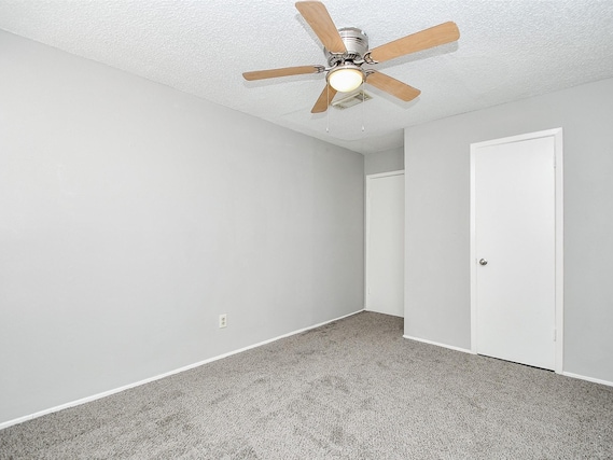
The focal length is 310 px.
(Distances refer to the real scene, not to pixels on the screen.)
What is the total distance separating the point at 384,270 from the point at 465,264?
63.9 inches

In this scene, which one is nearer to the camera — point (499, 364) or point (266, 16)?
point (266, 16)

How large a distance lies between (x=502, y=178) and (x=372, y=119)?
4.65ft

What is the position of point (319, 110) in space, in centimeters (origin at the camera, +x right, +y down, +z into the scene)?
(10, -90, 235)

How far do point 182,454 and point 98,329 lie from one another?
3.75 feet

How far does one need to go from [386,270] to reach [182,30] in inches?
150

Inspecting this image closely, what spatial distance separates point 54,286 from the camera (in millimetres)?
2159

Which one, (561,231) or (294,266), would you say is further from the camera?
(294,266)

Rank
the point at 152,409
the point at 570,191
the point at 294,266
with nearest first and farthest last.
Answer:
the point at 152,409 < the point at 570,191 < the point at 294,266

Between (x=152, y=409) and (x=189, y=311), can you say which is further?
(x=189, y=311)

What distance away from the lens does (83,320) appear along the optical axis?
227 centimetres

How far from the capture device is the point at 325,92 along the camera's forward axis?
6.74 feet

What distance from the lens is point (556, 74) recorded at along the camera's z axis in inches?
93.3

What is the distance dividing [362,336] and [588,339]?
80.2 inches

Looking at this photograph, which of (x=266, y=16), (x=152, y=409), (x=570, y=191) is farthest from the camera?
(x=570, y=191)

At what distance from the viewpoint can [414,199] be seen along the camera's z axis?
3520 millimetres

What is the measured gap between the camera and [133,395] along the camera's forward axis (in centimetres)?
235

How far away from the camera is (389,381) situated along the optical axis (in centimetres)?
252

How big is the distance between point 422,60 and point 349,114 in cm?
111

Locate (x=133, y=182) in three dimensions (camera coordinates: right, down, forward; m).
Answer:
(-1.36, -0.37, 2.52)

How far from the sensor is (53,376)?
7.07 ft

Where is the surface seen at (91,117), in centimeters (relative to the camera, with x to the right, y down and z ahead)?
(-154, -81, 232)

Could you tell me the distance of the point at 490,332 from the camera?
298 centimetres
